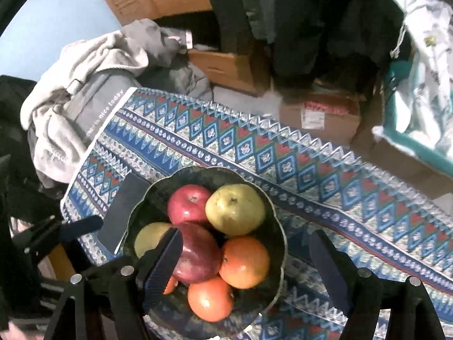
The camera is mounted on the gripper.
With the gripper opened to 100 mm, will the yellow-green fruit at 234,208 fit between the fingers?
Yes

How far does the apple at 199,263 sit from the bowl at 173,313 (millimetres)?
They're about 150 mm apart.

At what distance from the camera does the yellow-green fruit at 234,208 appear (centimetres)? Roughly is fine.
That's 20 cm.

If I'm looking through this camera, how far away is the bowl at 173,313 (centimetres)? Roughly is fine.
24 cm.

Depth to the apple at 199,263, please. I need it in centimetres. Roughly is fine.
It's about 18 cm away.

